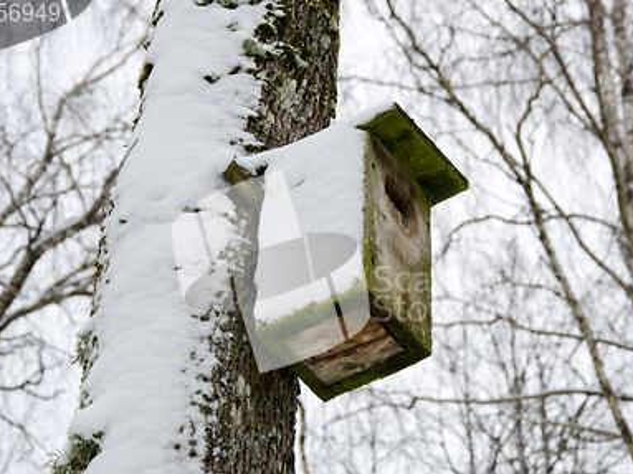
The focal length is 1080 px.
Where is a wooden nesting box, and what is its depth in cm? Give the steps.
Position in the image: (380, 270)
Edges: (324, 398), (423, 134)
Apparent span = √((423 - 324)² + (398 - 134)²) = 282 px
Real span ≈ 37.0 cm
Distance from the camera = focal length × real span / apparent span = 1080 × 37.0 / 282 = 141.7 cm
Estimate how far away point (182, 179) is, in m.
1.354
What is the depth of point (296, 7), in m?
1.564
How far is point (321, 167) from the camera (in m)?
1.371
